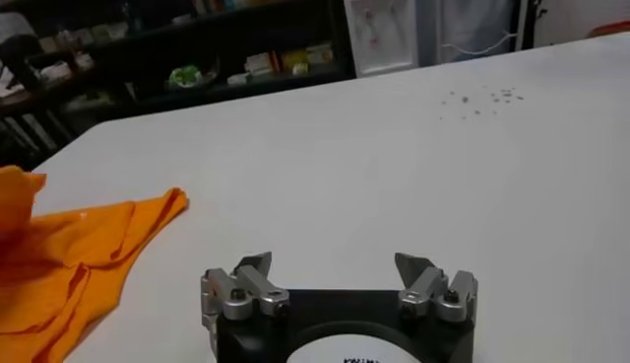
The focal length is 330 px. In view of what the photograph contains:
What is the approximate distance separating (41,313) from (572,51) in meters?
0.779

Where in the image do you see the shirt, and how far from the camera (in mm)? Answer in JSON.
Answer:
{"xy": [68, 256], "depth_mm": 396}

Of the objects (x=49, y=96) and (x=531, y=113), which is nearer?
(x=531, y=113)

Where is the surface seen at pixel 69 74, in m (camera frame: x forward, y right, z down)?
(1.722, -1.330, -0.588)

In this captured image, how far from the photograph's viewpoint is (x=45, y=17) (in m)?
2.116

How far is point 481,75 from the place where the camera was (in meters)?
0.522

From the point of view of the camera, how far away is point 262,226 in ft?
1.200

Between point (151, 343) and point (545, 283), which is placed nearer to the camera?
point (545, 283)

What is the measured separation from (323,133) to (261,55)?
1549mm

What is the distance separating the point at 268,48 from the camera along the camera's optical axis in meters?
1.944

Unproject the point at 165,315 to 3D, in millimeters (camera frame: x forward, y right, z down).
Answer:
(302, -143, 121)

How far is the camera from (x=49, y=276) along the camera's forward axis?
37.6cm

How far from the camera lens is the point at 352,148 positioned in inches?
17.54

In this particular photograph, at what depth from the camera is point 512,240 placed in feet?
0.898

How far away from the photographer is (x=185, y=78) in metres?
1.901

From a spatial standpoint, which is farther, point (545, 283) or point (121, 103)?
point (121, 103)

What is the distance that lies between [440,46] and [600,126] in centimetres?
140.6

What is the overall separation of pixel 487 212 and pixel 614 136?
175 millimetres
